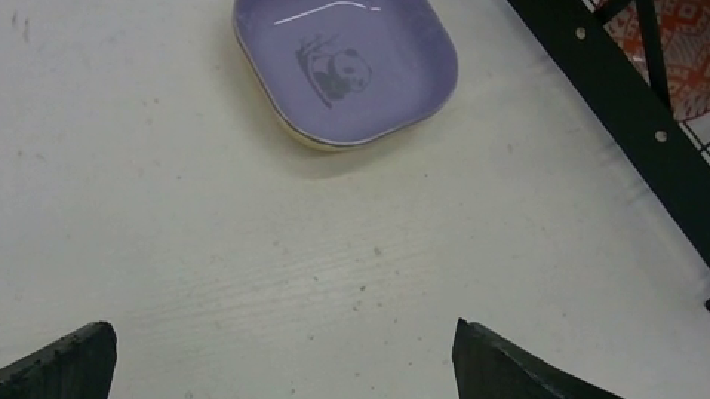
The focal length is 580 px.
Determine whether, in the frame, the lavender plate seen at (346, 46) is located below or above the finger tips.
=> In the frame, the lavender plate seen at (346, 46) is above the finger tips.
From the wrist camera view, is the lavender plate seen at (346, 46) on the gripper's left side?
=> no
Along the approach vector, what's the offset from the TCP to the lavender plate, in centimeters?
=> Along the gripper's pointing direction, the lavender plate lies ahead of the fingertips by 33.1 cm.
